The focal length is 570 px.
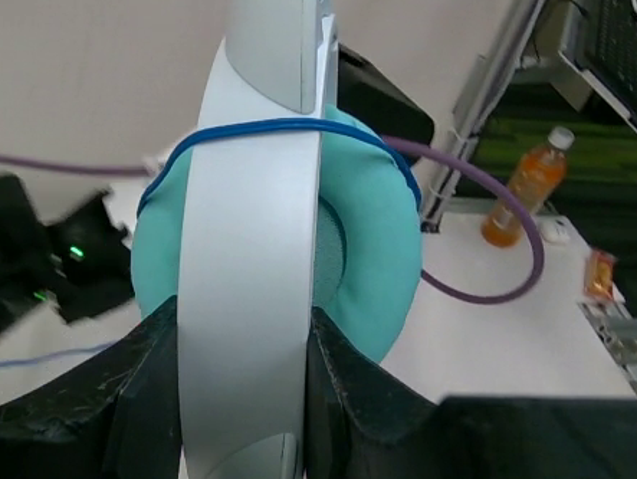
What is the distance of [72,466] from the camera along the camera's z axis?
62mm

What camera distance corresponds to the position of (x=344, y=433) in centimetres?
7.0

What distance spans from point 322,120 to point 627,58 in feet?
2.671

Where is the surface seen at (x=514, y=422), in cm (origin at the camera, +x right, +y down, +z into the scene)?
(1.2, 1.1, 3.5)

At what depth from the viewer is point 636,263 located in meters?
2.397

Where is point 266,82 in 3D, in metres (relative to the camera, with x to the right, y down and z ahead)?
(-0.011, -0.034, 0.122)

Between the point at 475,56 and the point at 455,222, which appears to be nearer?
the point at 475,56

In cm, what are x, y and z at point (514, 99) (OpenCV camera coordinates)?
(107.6, -77.2, 324.1)

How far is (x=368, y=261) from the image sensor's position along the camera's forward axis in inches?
5.65

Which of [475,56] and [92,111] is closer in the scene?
[92,111]

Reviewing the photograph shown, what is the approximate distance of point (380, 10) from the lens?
2.384 ft

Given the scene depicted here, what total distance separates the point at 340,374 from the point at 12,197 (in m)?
0.327

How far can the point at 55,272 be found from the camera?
0.392m

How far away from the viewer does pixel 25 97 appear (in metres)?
0.709

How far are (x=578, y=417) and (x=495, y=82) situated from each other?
0.831m

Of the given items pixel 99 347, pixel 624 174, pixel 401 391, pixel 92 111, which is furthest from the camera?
pixel 624 174

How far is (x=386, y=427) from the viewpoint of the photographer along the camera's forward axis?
67mm

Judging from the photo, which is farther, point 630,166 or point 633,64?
point 630,166

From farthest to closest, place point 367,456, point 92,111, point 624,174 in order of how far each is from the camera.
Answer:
point 624,174 → point 92,111 → point 367,456

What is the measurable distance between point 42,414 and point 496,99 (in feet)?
2.735

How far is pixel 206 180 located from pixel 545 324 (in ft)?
2.832

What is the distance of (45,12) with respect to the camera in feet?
2.100
